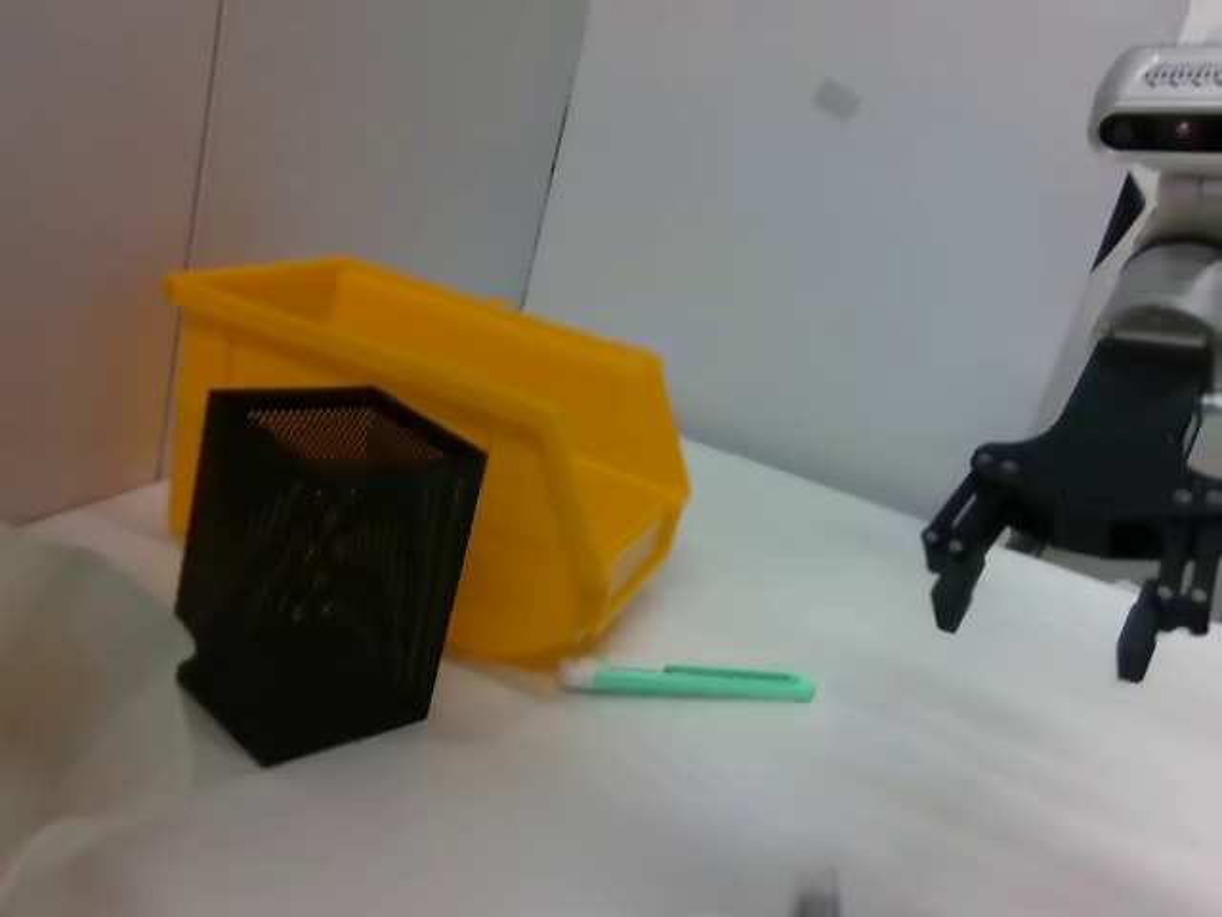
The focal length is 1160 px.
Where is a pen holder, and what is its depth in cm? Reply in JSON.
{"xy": [333, 511], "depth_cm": 37.0}
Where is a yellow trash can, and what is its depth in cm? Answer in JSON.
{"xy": [566, 591], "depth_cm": 46.9}
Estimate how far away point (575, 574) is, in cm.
46.5
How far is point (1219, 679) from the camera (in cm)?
68.7
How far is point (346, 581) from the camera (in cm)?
38.6
